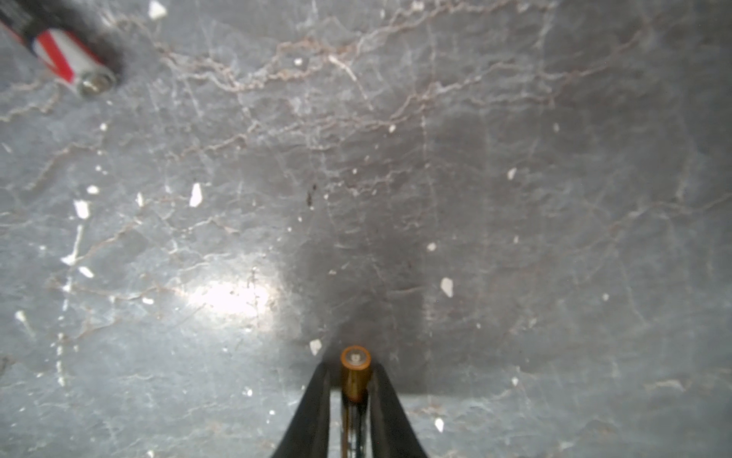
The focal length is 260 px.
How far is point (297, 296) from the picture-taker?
0.289ft

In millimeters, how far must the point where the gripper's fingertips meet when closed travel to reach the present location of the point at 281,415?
33

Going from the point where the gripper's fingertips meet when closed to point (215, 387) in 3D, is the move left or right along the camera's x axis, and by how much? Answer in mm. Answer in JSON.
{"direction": "left", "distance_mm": 51}

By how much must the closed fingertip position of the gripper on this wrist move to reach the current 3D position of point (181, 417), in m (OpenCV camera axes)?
(-0.067, 0.020, 0.008)

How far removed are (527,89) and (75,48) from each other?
0.386 feet

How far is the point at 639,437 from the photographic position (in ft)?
0.34

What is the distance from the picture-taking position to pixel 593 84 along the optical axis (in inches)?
2.78

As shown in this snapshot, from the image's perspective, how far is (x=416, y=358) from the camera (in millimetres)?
94

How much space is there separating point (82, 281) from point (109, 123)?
52 millimetres

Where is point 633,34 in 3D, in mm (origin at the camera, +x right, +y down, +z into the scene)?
(74, -48, 67)

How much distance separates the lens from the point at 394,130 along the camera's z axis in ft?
0.24

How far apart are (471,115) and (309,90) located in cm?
4.6

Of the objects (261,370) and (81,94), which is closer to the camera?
(81,94)

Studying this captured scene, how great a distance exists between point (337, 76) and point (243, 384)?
106 millimetres

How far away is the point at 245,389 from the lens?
98 mm

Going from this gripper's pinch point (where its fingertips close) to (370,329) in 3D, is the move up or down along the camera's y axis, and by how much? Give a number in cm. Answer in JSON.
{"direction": "up", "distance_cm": 1.7}

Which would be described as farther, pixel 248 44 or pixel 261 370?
pixel 261 370

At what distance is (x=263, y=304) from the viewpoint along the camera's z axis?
89 millimetres

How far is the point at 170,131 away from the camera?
74 millimetres

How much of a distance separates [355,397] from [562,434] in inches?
3.54

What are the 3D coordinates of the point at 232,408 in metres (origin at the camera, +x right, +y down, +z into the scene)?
(-0.047, 0.066, 0.101)

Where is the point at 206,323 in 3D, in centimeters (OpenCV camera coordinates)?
(-5.1, 3.1, 9.1)

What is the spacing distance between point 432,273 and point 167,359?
0.10 m

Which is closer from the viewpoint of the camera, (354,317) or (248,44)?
(248,44)

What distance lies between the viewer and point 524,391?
9.8 centimetres
